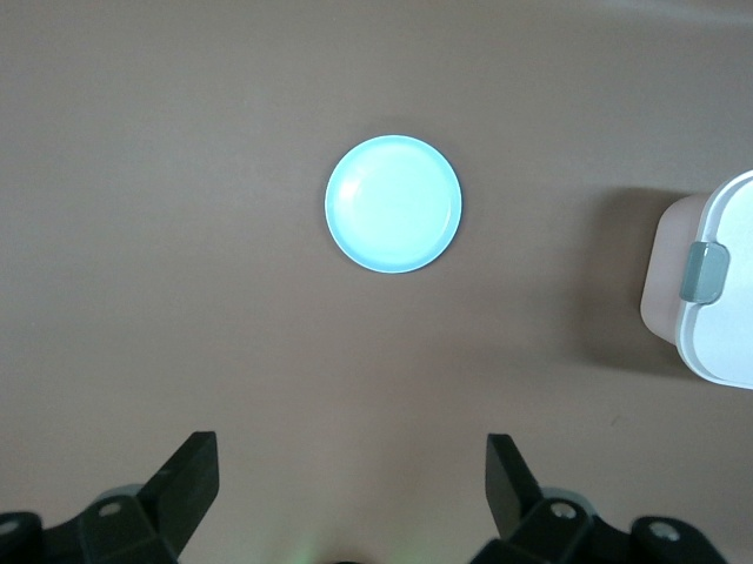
(1) Width of the light blue plate please. Reply in plain English.
Solution: I'd say 18.5 cm.
(2) Estimate depth: the light blue plate. Reply in plain English.
Solution: 63.3 cm from the camera.
